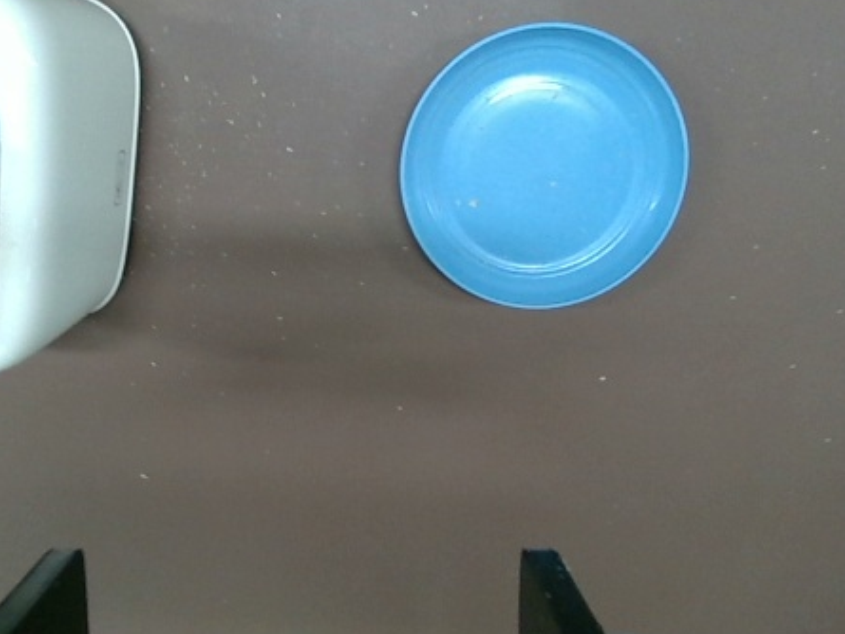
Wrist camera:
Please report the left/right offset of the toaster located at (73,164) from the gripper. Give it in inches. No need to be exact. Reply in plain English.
Roughly 6 in left for the toaster located at (73,164).
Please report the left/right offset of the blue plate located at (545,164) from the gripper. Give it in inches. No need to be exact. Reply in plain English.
Roughly 6 in right for the blue plate located at (545,164).
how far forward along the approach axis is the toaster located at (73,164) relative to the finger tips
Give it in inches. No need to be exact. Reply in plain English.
The toaster located at (73,164): 10 in.
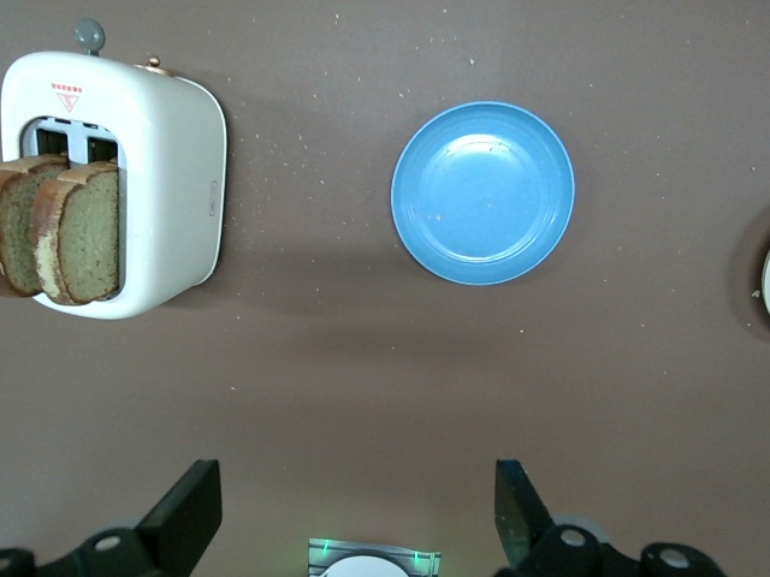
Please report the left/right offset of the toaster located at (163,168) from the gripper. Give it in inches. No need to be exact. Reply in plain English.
Roughly 7 in left for the toaster located at (163,168).
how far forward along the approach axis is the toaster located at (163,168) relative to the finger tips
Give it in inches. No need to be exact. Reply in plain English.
The toaster located at (163,168): 10 in.
